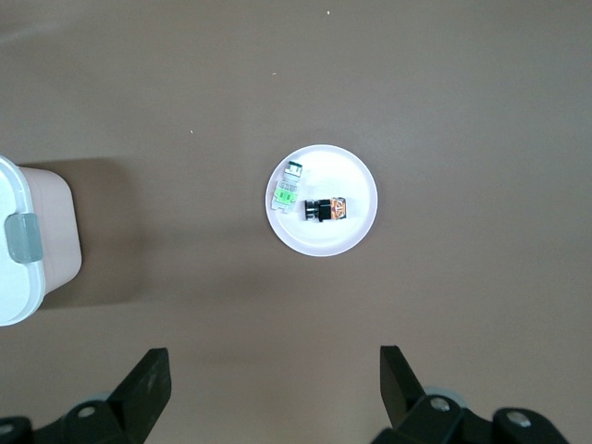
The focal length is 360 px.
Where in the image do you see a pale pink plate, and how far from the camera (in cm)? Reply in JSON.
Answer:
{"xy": [324, 244], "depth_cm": 61.2}

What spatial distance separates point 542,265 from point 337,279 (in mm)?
356

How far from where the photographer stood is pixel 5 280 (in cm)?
47.3

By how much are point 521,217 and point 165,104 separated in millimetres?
630

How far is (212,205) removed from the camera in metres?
0.613

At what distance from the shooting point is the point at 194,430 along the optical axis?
2.180 feet

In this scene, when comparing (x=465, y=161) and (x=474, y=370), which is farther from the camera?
(x=474, y=370)

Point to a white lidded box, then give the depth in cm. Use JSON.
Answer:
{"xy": [28, 240], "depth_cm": 46.6}

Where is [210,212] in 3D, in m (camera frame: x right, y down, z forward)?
(-0.150, -0.019, 0.614)

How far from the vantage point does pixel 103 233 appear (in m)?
0.622

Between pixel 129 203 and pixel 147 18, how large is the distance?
30.5 cm

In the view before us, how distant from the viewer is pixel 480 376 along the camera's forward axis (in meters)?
0.639

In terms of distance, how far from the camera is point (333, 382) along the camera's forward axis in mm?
647

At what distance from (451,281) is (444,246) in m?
0.064

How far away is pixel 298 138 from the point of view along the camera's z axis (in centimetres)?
59.6

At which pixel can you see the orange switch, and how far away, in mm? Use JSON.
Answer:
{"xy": [326, 210], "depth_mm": 587}

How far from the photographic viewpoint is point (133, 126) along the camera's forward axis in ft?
1.964

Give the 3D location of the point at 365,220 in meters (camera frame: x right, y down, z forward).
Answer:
(0.113, -0.005, 0.601)

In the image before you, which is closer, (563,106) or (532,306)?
(563,106)
